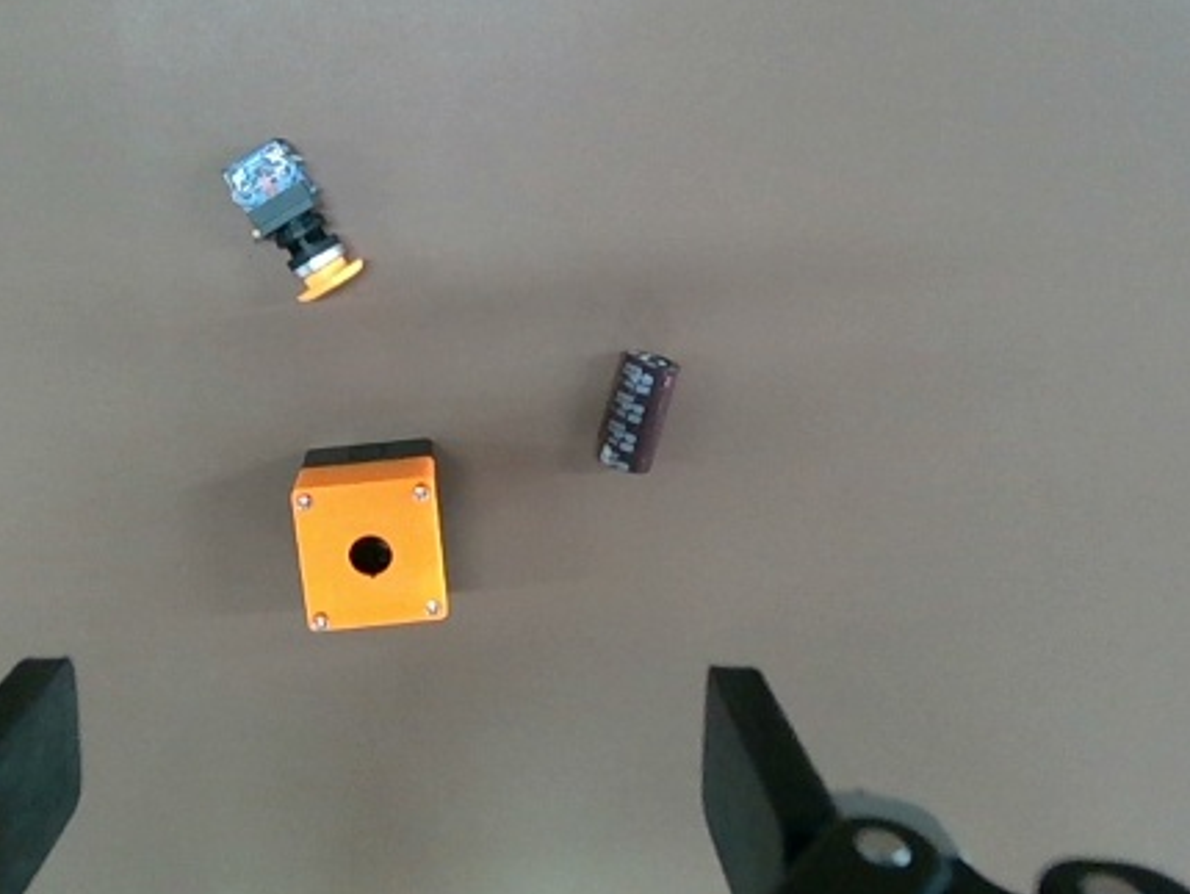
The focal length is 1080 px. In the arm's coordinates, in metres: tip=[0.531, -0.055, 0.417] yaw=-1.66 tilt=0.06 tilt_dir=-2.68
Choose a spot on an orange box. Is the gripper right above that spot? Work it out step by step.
Orange box: pixel (363, 499)
Going straight down, the gripper lands at: (420, 286)
Gap right in the picture ≈ -0.030 m
Gap up in the picture ≈ -0.098 m
Picture right, in the arm's axes = (cos(yaw), sin(yaw)) = (cos(-1.66), sin(-1.66)) = (-0.089, -0.996)
Picture up, in the arm's axes = (-sin(yaw), cos(yaw)) = (0.996, -0.089)
Move = gap right × picture right + gap up × picture up = -0.030 × (-0.089, -0.996) + (-0.098) × (0.996, -0.089) = (-0.095, 0.039) m
Goal = tip + move = (0.531, -0.055) + (-0.095, 0.039) = (0.436, -0.016) m
Length of the move = √((-0.095)² + 0.039²) = 0.103 m
Lined up (within 0.02 m)? 0.103 ≥ 0.02, so no
